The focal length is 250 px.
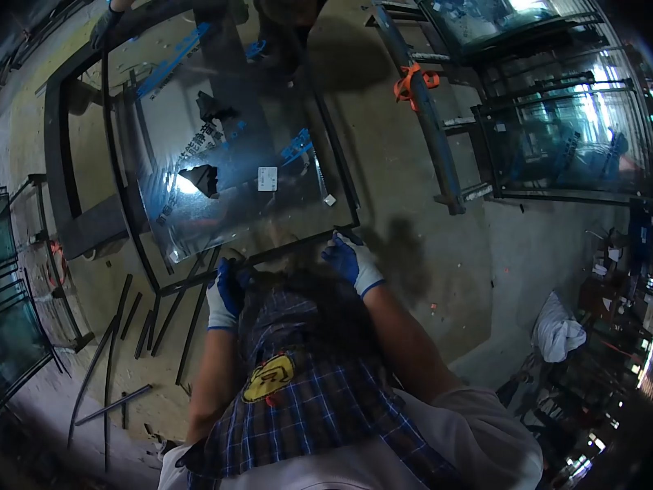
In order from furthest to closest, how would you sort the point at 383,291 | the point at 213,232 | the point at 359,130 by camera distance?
the point at 359,130 > the point at 213,232 > the point at 383,291

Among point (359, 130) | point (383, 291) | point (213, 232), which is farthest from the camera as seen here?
point (359, 130)

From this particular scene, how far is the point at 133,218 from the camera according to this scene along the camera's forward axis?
1.547 ft

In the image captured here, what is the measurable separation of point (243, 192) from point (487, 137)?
1.34 meters

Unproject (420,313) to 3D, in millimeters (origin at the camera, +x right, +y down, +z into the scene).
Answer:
(596, 427, 1472)

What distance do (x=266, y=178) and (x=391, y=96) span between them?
1166mm

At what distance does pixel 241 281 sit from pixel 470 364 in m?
2.23

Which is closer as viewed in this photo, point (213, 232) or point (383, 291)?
point (383, 291)

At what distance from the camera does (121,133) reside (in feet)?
2.40

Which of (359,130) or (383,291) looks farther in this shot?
(359,130)

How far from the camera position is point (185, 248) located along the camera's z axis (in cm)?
92.0

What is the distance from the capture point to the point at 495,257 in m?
1.64

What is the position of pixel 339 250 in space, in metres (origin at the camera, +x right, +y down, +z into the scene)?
(0.029, 0.012, 0.556)

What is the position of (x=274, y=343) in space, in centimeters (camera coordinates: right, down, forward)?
(-9.5, 18.3, 43.7)

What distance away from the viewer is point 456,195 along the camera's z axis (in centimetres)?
114.7

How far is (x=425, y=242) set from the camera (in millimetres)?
1398

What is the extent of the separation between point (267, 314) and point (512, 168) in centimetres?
165.0

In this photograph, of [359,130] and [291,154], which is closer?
[291,154]

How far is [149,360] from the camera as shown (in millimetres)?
1215

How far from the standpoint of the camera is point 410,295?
1.44 m

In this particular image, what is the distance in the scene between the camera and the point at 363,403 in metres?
0.20

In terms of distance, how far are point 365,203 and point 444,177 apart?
1.496 ft

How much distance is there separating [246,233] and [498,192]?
1.40 meters
